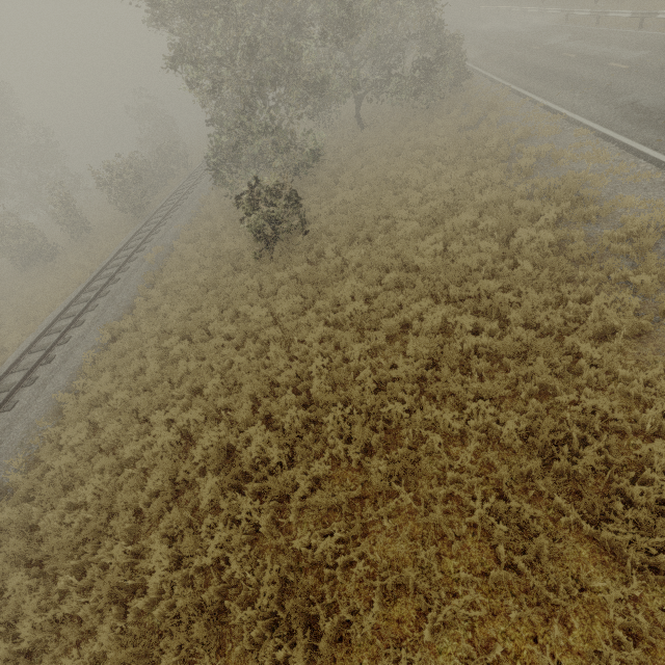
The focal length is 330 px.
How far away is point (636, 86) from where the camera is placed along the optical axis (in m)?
13.6

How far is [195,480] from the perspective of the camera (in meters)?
7.35

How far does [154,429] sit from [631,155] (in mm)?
16681

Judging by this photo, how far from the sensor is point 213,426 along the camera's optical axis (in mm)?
7738

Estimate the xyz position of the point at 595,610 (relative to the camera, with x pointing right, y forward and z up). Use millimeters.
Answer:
(3379, 4266, -3566)

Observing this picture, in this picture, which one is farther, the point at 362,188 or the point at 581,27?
the point at 581,27

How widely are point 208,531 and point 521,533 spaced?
5.46 metres

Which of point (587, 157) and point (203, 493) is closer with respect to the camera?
point (203, 493)

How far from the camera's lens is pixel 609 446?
539 centimetres

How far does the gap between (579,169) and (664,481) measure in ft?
34.7

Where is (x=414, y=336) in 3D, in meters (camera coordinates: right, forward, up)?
(2.10, 8.57, -0.09)

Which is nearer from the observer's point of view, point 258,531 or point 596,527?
point 596,527

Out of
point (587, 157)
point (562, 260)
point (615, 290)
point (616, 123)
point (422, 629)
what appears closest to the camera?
point (422, 629)

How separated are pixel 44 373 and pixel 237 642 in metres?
11.8

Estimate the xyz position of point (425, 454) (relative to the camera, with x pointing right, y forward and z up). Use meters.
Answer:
(1.78, 6.35, -2.33)

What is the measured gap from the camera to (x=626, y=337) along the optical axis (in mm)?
6664

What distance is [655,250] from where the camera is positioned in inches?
306

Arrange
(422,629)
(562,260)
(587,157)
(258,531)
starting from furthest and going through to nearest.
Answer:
1. (587,157)
2. (562,260)
3. (258,531)
4. (422,629)

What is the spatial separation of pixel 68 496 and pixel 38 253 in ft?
82.1

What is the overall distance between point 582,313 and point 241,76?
1574cm

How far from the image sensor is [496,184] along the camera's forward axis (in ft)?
39.7

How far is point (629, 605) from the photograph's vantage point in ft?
12.8

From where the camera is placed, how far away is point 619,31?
786 inches
